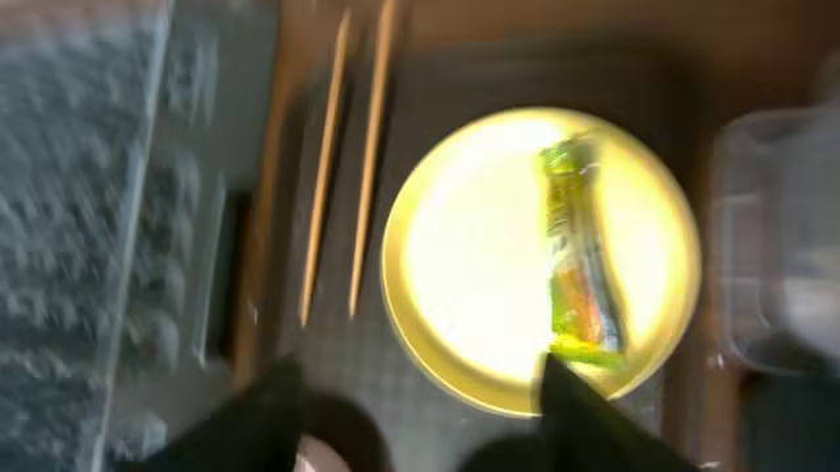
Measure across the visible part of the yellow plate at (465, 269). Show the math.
Actual size ≈ 18.7 cm
Opposite edges: (383, 291), (694, 227)
Apparent size = √((694 − 383)² + (291 − 227)²) = 318 px
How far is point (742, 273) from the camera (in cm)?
23.0
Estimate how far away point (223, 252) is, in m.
0.35
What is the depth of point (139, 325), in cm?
29.4
